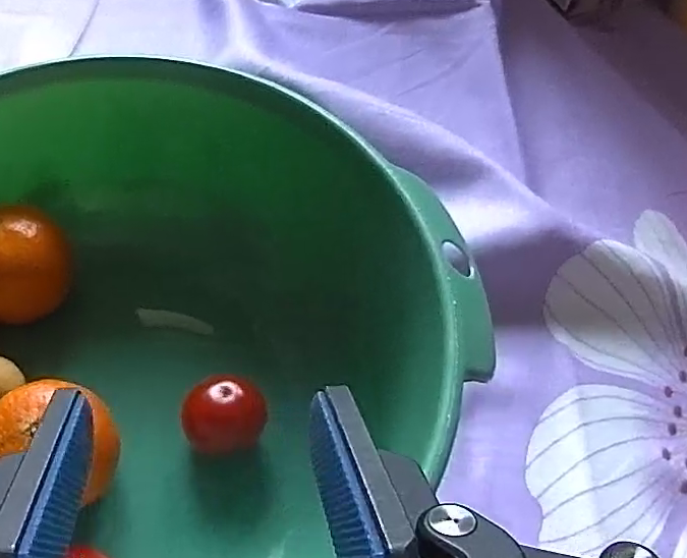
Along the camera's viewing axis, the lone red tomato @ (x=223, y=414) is 188 millimetres out.
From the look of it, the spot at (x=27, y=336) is 213 millimetres from the camera.
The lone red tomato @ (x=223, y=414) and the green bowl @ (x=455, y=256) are 84 millimetres apart.
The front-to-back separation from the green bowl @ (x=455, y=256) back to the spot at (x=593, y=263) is 94 millimetres.
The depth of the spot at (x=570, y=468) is 232 millimetres.
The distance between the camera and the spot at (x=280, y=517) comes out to 189 millimetres.
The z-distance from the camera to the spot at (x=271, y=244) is 224 millimetres.
